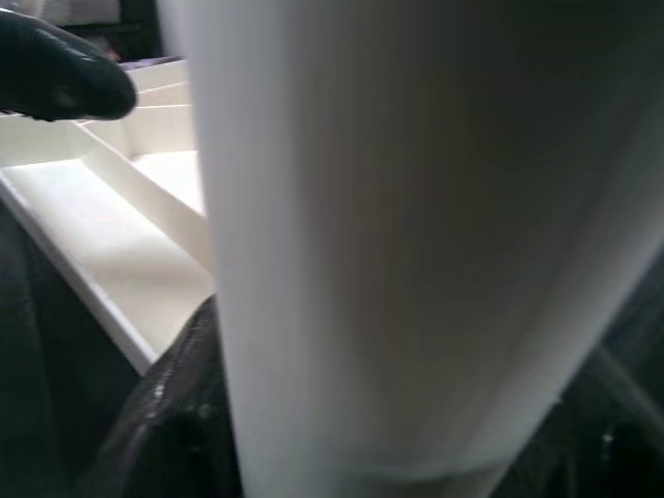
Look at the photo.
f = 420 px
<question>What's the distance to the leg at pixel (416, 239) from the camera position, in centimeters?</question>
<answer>Around 5.1 cm</answer>
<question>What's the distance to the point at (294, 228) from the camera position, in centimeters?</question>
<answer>Around 5.4 cm</answer>
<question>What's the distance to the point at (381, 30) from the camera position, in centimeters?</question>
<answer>Around 4.1 cm</answer>
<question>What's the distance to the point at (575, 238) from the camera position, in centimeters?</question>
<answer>Around 5.2 cm</answer>
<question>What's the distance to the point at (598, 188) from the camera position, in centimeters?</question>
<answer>Around 4.9 cm</answer>
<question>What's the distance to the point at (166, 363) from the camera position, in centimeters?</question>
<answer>Around 6.4 cm</answer>
